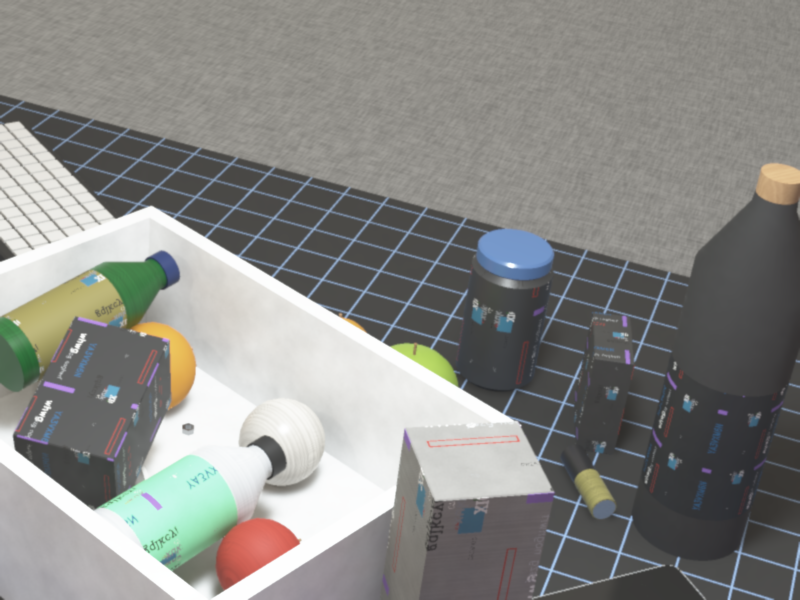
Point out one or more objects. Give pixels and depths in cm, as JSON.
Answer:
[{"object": "box", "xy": [97, 410], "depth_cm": 106.7}]

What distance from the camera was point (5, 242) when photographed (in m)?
1.42

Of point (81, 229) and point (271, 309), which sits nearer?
point (271, 309)

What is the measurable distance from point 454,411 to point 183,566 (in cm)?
22.4

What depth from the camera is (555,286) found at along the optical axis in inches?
59.20

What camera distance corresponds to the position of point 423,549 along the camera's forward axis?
0.92 m

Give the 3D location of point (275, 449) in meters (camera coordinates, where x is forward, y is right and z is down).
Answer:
(1.108, -0.090, 0.108)

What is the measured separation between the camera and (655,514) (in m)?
1.17

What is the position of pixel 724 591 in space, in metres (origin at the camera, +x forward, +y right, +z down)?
(1.149, 0.243, 0.218)

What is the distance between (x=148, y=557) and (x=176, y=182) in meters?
0.72

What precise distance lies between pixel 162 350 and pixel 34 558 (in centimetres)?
18.0

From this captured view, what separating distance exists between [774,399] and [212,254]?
18.00 inches

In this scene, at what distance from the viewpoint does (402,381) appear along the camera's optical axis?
114.2cm

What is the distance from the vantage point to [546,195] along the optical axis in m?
3.08

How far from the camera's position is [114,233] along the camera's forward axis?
126.2 cm

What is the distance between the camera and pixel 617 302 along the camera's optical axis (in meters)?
1.49

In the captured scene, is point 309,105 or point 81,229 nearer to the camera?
point 81,229

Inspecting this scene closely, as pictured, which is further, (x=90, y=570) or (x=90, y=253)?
(x=90, y=253)
